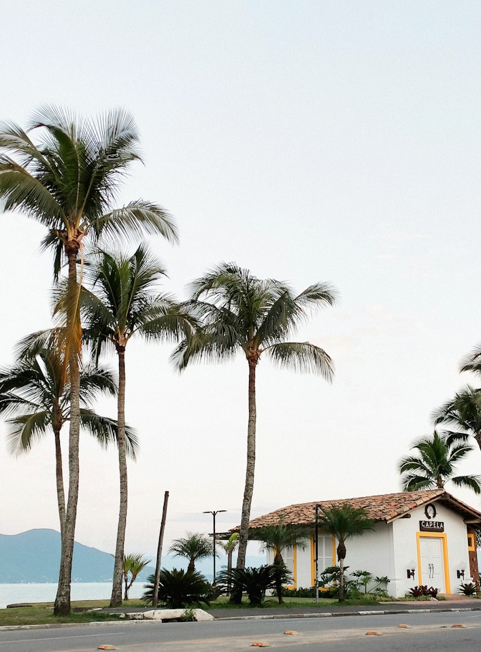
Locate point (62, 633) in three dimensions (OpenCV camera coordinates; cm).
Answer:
(-314, 542, 1492)

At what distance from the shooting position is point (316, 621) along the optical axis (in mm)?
18566

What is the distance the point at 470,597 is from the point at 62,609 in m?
23.5

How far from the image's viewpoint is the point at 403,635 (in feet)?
44.2

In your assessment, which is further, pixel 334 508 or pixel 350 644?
pixel 334 508

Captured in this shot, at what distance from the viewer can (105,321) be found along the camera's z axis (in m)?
26.8

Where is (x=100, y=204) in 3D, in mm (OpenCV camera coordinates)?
(-3561, -3079, 21394)

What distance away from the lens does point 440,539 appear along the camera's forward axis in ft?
127

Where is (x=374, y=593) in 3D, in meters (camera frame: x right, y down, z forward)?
(5.69, 11.37, 35.85)

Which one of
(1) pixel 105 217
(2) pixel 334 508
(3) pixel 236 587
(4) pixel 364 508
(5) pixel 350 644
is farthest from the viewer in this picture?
(4) pixel 364 508

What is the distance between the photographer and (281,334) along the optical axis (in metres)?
29.8

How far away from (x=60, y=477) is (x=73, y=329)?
12627 mm

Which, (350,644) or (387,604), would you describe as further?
(387,604)

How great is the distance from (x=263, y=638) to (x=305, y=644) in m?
1.37

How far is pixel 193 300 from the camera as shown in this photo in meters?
29.2

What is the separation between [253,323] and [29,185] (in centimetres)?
1115

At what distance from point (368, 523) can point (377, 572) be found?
4.44m

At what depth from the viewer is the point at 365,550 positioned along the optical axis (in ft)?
122

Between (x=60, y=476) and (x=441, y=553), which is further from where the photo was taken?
(x=441, y=553)

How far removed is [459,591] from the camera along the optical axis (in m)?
38.6

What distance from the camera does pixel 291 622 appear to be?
1822 cm

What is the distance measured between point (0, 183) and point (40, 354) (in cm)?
1122

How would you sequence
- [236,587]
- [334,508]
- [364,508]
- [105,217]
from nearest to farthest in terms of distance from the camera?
[105,217]
[236,587]
[334,508]
[364,508]
